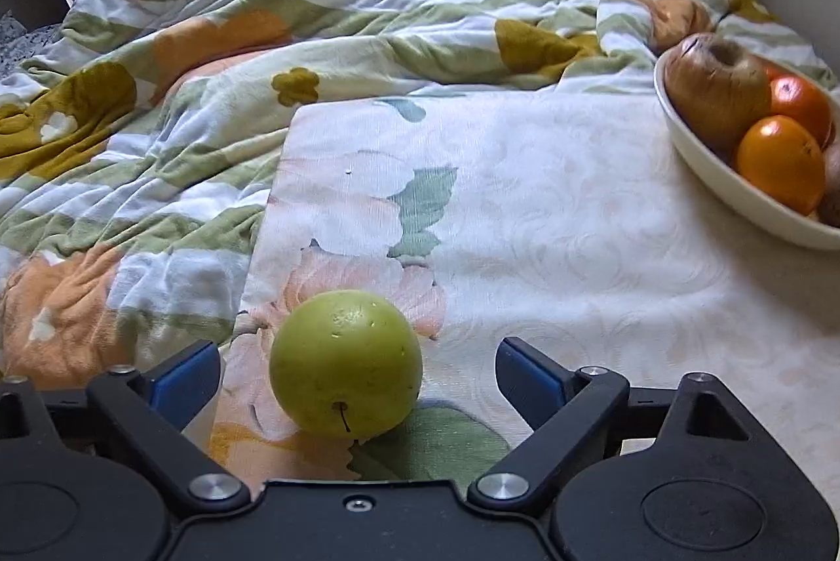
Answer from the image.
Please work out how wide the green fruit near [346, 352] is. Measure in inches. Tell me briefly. Best guess: 2.0 inches.
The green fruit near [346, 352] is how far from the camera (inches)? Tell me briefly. Somewhere near 6.0 inches.
